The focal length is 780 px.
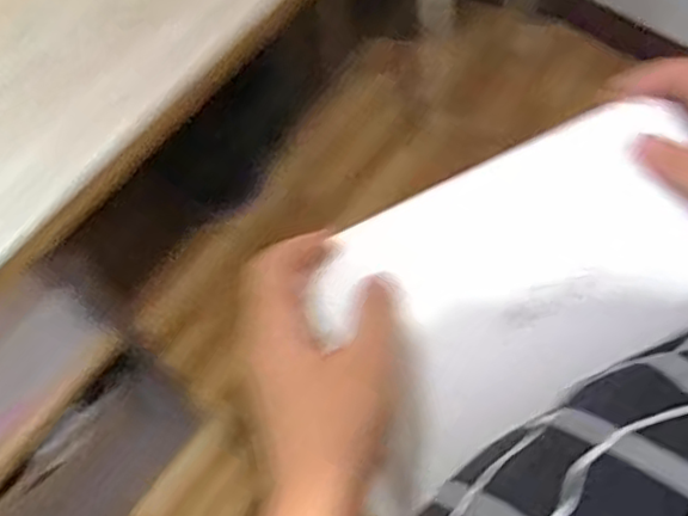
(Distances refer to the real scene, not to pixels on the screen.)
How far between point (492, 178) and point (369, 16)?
1.205 meters

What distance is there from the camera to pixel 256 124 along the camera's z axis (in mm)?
1733

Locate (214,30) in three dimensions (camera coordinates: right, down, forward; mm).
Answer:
(-138, -243, 841)

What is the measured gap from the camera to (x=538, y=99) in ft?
5.943

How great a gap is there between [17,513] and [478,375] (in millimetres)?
979

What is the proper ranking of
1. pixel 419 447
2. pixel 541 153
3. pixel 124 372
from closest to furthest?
pixel 419 447, pixel 541 153, pixel 124 372

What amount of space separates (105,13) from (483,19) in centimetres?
117.2

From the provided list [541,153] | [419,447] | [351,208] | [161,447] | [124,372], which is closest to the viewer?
[419,447]

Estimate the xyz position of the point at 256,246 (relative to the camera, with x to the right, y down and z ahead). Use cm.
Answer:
(-20.7, -2.7, 185.8)

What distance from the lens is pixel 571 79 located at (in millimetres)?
1792

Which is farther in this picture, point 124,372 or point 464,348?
point 124,372

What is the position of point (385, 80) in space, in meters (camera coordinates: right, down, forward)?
(0.090, -0.385, 1.686)

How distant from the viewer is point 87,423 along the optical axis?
3.768 feet

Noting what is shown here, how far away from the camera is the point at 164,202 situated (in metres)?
1.775

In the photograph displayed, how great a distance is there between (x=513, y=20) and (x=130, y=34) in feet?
3.876

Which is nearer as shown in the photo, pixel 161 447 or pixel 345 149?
pixel 161 447

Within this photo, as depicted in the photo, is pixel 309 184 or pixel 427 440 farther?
pixel 309 184

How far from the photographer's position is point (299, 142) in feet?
5.808

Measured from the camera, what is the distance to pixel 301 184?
1815 millimetres

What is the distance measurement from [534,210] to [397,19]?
121.5cm

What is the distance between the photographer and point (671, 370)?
9.53 inches

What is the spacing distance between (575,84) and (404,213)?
5.056 ft

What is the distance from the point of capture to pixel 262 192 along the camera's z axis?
1820 millimetres
